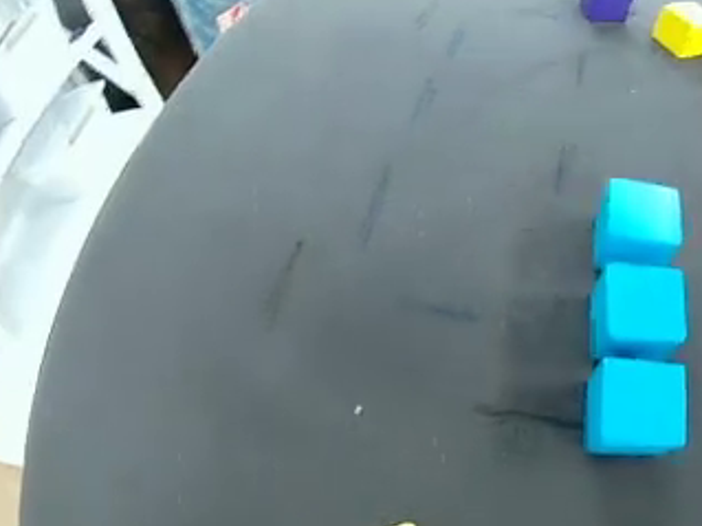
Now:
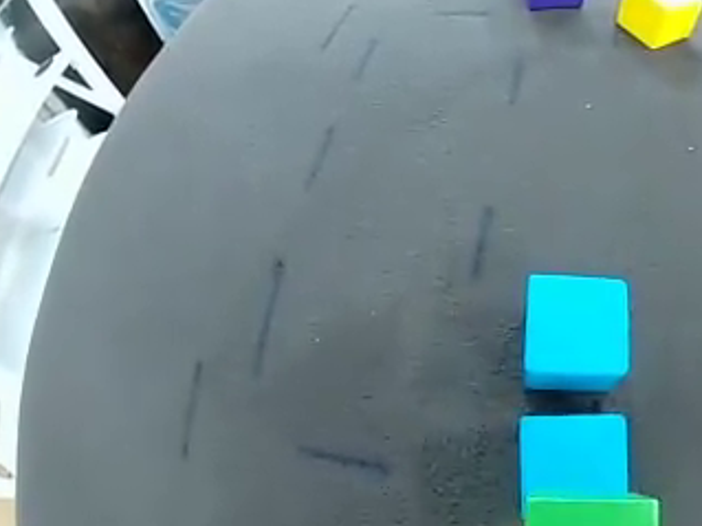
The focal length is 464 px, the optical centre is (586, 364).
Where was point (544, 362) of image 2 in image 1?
[619, 242]
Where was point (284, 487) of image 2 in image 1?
[378, 352]
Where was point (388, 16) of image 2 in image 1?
[466, 13]
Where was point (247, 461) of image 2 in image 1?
[342, 331]
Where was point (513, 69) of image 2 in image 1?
[574, 63]
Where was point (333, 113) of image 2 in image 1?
[428, 79]
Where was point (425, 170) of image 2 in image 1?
[511, 126]
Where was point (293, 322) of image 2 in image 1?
[398, 224]
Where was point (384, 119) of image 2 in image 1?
[473, 88]
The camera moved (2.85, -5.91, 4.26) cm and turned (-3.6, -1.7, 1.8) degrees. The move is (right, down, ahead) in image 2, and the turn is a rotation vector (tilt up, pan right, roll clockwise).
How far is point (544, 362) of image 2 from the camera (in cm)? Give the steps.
In image 1: (619, 242)
Lens distortion: small
Without the rotation = (619, 242) rotated by (3.6, 1.7, -1.8) degrees = (629, 209)
Parallax in y = 209 - 362 = -153 px
Pixels from centre = 209 - 364 = -155 px
Depth = (focal length × move down - pixels from centre × move ahead) / parallax = (464 × (-5.91) - (-155) × 4.26) / (-153) = (-2742.24 - (-660.3)) / (-153) = -2081.94 / (-153) = 13.6 cm
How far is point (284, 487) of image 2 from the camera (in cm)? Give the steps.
In image 1: (378, 352)
Lens distortion: too large to triangulate
Estimated depth ≈ 14.0 cm
